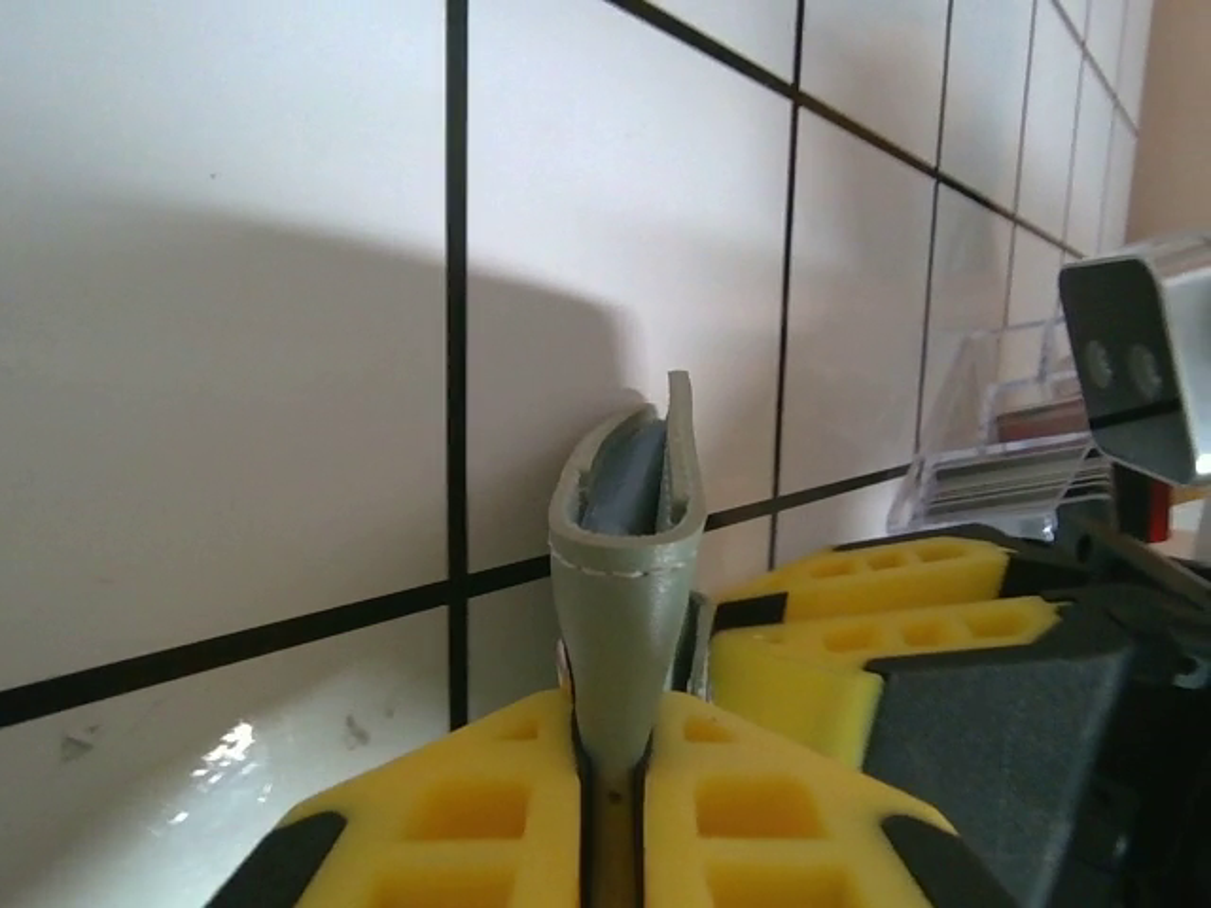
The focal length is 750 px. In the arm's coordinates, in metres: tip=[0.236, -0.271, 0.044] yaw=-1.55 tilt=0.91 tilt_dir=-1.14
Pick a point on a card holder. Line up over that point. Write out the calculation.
Card holder: pixel (621, 568)
Spot straight below the gripper: (437, 656)
Error right in the picture ≈ -0.022 m, ignoring height (the point only appears right of the landing spot because of the viewpoint)
Error up in the picture ≈ 0.029 m
Picture right, in the arm's axes = (cos(yaw), sin(yaw)) = (cos(-1.55), sin(-1.55)) = (0.021, -1.000)
Picture up, in the arm's axes = (-sin(yaw), cos(yaw)) = (1.000, 0.021)
Move = error right · picture right + error up · picture up = -0.022 · (0.021, -1.000) + 0.029 · (1.000, 0.021) = (0.029, 0.023) m
Target = tip + move = (0.236, -0.271) + (0.029, 0.023) = (0.265, -0.248) m
Distance to move = √(0.029² + 0.023²) = 0.037 m
Lined up to begin with (within 0.02 m)? 0.037 ≥ 0.02, so no
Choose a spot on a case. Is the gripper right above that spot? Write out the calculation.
Case: pixel (1007, 481)
Spot straight below the gripper: (437, 656)
Error right in the picture ≈ 0.199 m
Error up in the picture ≈ 0.006 m
Picture right, in the arm's axes = (cos(yaw), sin(yaw)) = (cos(-1.55), sin(-1.55)) = (0.021, -1.000)
Picture up, in the arm's axes = (-sin(yaw), cos(yaw)) = (1.000, 0.021)
Move = error right · picture right + error up · picture up = 0.199 · (0.021, -1.000) + 0.006 · (1.000, 0.021) = (0.010, -0.199) m
Target = tip + move = (0.236, -0.271) + (0.010, -0.199) = (0.246, -0.470) m
Distance to move = √(0.010² + (-0.199)²) = 0.199 m
Lined up (within 0.02 m)? 0.199 ≥ 0.02, so no
